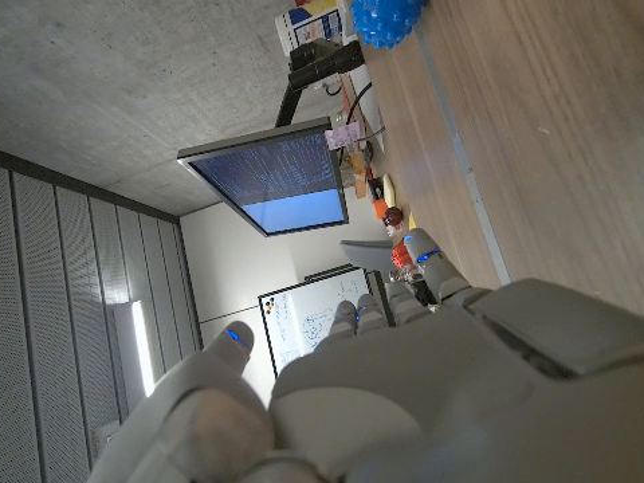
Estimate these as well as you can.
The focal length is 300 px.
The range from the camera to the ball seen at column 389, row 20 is 26 cm.
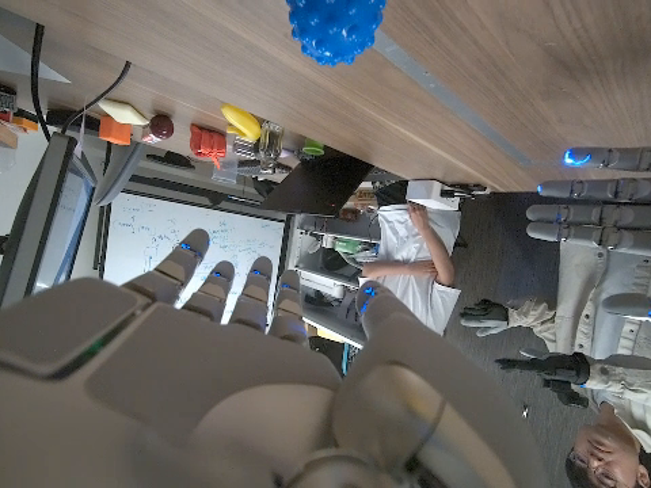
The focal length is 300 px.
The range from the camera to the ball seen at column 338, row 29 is 18 cm.
